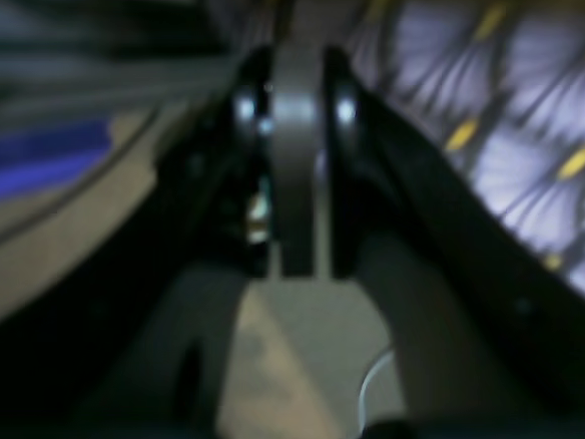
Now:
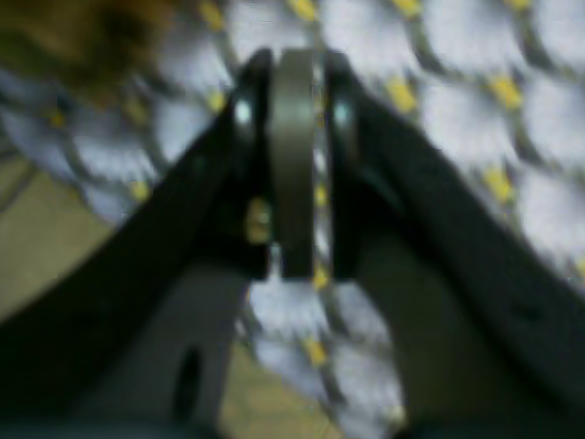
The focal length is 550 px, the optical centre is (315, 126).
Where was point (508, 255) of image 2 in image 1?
on the gripper
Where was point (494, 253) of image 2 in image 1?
on the gripper
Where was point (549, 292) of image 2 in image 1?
on the gripper
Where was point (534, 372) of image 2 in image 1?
on the gripper
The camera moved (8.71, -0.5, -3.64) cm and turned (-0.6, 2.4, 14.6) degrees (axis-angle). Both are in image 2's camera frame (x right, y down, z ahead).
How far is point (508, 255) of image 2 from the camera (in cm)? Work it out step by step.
In image 1: it moves with the camera, so can't triangulate
Depth by eye ≈ 6.6 cm
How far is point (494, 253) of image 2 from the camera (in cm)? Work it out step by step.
In image 1: it moves with the camera, so can't triangulate
Depth by eye ≈ 6.6 cm
